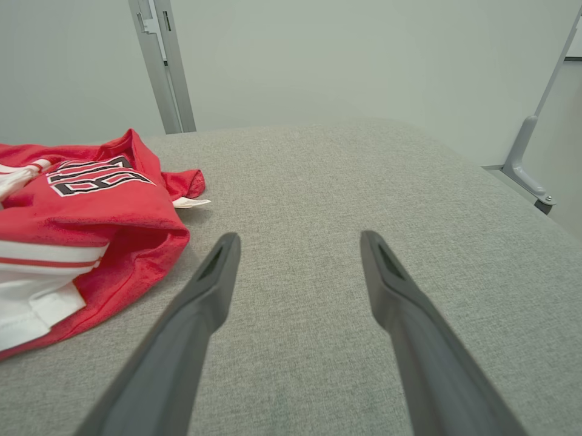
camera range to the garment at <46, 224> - 17.3 centimeters
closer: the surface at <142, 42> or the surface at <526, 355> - the surface at <526, 355>
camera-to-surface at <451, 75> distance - 76.5 centimeters
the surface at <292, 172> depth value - 33.3 centimeters
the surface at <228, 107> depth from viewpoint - 71.9 centimeters
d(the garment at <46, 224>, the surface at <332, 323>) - 18.6 centimeters
